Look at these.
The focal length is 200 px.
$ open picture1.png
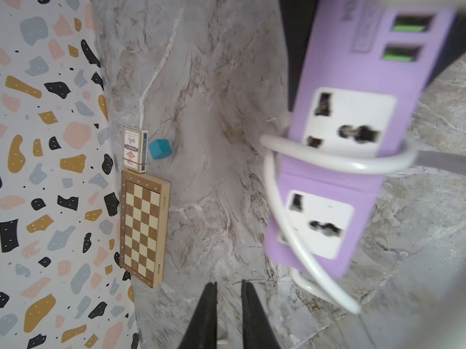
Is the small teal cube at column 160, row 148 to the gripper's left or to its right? left
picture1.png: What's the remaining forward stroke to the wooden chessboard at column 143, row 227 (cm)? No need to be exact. approximately 28 cm
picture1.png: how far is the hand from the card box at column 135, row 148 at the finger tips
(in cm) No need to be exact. approximately 41 cm
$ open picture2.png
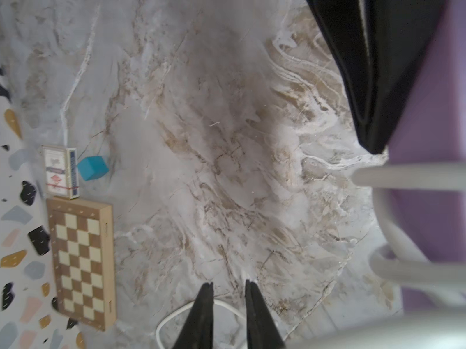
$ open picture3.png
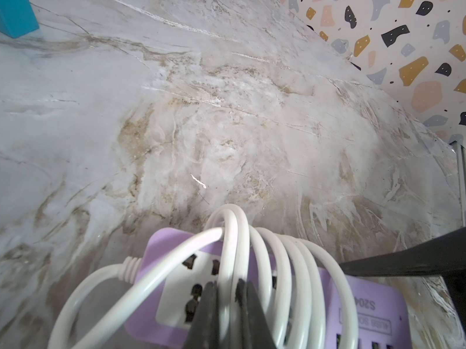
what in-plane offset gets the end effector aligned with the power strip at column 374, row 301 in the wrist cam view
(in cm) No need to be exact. 8 cm right, 2 cm down
